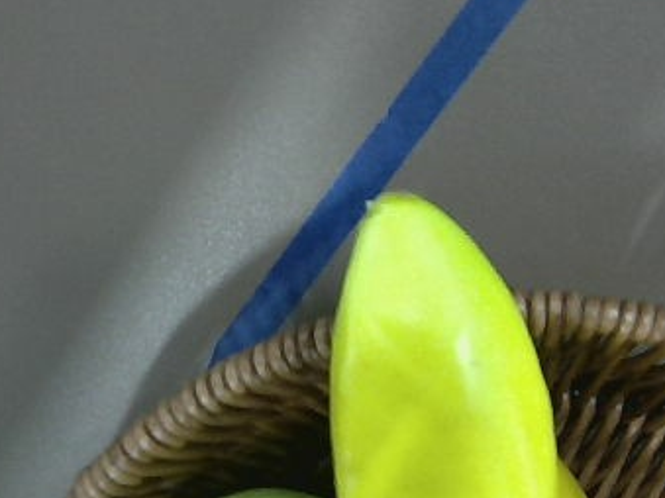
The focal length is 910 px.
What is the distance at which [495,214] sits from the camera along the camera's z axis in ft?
0.671

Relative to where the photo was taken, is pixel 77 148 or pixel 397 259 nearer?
pixel 397 259

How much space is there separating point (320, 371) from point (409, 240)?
45mm

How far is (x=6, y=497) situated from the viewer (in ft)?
0.805

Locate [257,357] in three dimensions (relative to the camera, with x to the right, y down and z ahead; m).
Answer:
(-0.014, 0.021, 0.179)

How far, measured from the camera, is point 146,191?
0.211 m

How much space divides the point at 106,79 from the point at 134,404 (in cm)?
8.2

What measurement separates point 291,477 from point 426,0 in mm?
115

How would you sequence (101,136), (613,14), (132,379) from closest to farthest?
(613,14) < (101,136) < (132,379)

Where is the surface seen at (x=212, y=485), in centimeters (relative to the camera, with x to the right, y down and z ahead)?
(-2.7, 5.3, 21.2)

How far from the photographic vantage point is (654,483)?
0.213 metres

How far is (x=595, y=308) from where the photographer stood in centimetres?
16.7

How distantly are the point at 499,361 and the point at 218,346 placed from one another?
10.1cm

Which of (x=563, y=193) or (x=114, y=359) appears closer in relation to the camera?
(x=563, y=193)

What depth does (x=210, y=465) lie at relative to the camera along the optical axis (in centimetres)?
20.5

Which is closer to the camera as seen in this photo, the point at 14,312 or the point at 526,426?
the point at 526,426

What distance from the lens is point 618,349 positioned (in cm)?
17.6

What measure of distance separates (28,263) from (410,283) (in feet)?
0.376

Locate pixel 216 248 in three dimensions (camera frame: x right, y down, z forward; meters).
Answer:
(-0.027, 0.000, 0.214)

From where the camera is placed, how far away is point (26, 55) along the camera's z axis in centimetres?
20.3

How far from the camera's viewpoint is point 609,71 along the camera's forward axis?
19.1cm

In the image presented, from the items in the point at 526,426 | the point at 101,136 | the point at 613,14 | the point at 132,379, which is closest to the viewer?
the point at 526,426

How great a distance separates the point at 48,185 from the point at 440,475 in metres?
0.122
